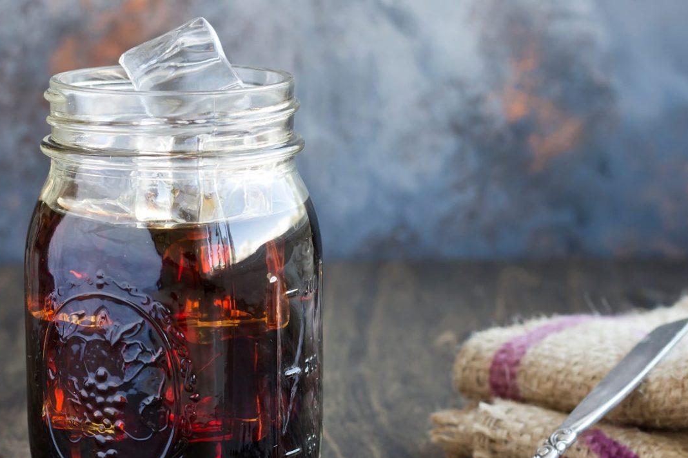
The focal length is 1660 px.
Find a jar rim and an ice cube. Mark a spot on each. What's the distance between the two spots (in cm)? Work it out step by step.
Jar rim: at (124, 85), depth ≈ 46.9 cm
Ice cube: at (180, 62), depth ≈ 44.7 cm
Gap in the image plane ≈ 1.9 cm
Depth gap = 46.9 - 44.7 = 2.2 cm
Straight-line distance = √(gap in the image plane² + depth gap²) = √(1.9² + 2.2²) = 2.9 cm
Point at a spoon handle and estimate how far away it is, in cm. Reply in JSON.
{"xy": [601, 401], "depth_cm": 49.3}
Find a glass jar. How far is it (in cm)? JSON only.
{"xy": [173, 318], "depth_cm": 42.6}
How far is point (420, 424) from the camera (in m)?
0.569
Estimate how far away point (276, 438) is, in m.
0.446
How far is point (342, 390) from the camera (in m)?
0.605
